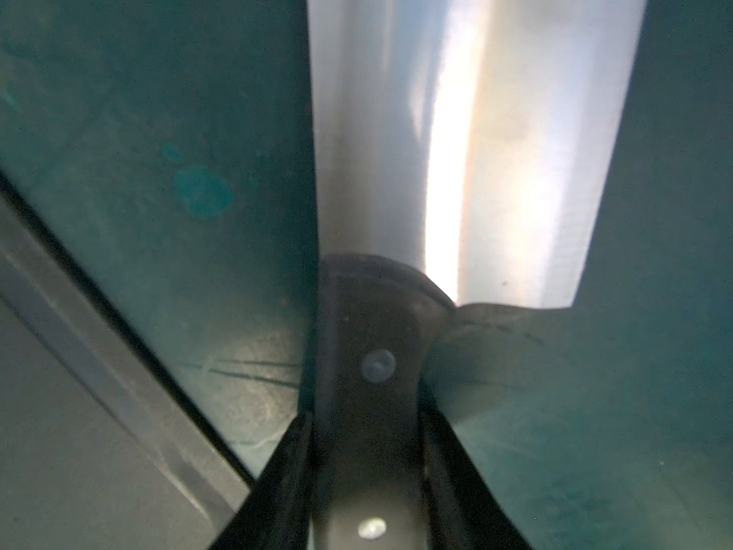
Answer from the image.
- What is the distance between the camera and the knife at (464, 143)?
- 0.065 metres
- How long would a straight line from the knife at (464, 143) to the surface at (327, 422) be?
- 0.068 metres
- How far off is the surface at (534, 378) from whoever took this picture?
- 0.086 metres
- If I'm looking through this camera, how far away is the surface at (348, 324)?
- 0.073 metres
